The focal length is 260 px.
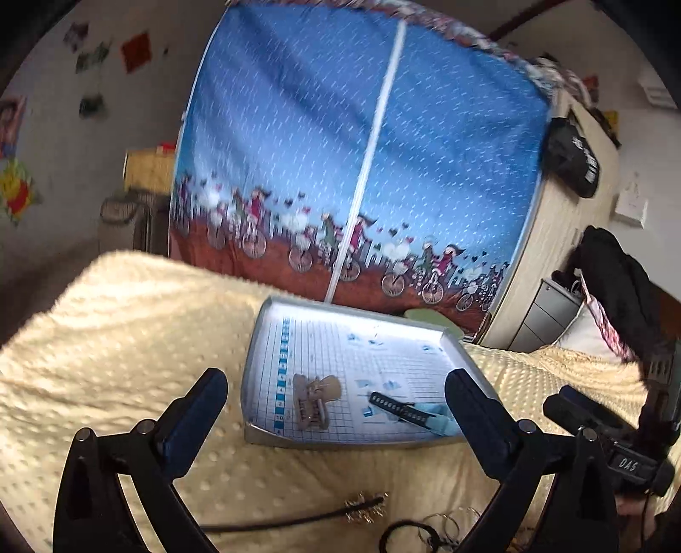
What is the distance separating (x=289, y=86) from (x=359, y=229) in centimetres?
61.2

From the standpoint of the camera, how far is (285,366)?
0.325 meters

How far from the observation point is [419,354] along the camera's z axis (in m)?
0.432

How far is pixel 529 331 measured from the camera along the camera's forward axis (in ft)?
3.617

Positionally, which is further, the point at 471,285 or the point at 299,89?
the point at 471,285

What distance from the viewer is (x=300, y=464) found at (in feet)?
0.684

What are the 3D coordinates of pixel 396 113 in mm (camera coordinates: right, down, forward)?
(209, -643, 736)

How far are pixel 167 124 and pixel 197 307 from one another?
8.744 feet

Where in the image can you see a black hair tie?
(404, 536)

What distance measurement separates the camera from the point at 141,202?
2.829 ft

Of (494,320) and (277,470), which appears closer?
(277,470)

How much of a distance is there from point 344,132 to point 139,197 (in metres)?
0.960

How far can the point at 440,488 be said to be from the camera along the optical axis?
21.0 cm

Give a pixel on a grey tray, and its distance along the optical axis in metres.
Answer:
[255,370], 0.294 metres

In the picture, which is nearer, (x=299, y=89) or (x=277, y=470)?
(x=277, y=470)

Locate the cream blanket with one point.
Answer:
(106, 340)

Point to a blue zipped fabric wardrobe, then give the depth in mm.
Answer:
[362,149], 805 mm

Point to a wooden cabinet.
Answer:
(558,238)

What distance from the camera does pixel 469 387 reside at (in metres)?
0.087

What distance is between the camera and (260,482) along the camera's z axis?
0.176 m

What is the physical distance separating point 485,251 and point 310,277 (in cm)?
73.1

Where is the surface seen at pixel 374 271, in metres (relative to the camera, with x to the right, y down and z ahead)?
(0.143, -0.095, 0.981)
